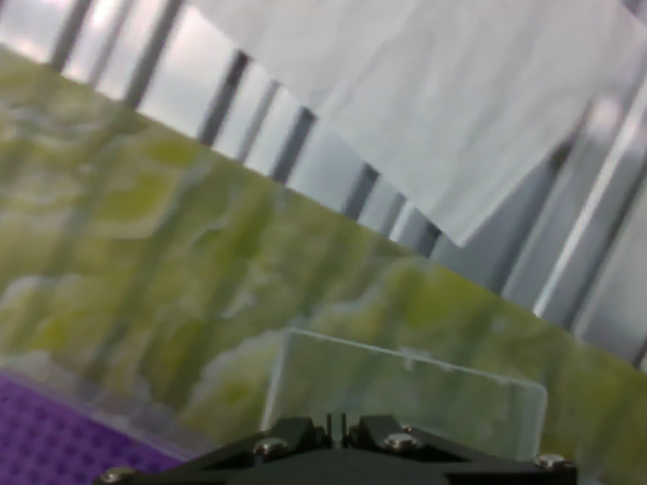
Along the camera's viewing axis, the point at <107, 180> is 33.7 centimetres out.
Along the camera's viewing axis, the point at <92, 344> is 33.7 centimetres out.
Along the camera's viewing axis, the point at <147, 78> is 34.4 centimetres out.
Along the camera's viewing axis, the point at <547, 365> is 33.7 centimetres out.
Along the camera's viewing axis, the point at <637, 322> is 33.7 centimetres out.
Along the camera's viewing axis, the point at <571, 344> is 33.7 centimetres out.
